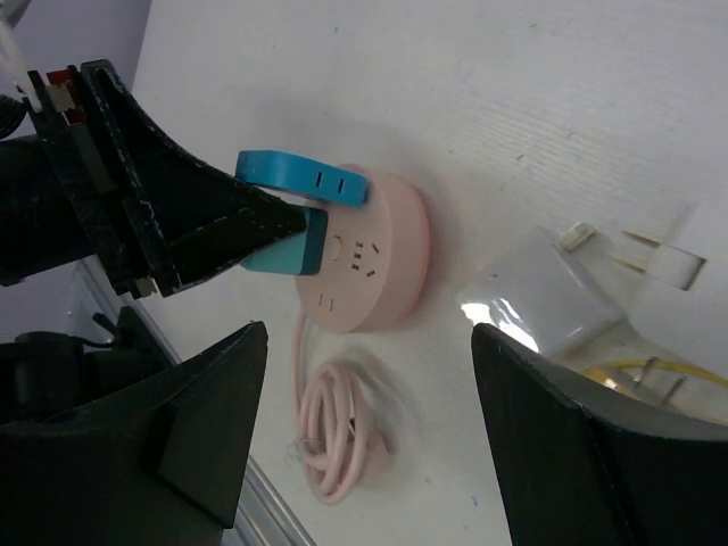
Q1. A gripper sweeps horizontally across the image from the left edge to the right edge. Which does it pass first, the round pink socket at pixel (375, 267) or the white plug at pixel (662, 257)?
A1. the round pink socket

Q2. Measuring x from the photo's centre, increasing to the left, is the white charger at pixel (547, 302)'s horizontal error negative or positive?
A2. negative

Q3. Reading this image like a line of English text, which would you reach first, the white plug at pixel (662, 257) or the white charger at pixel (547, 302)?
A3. the white charger

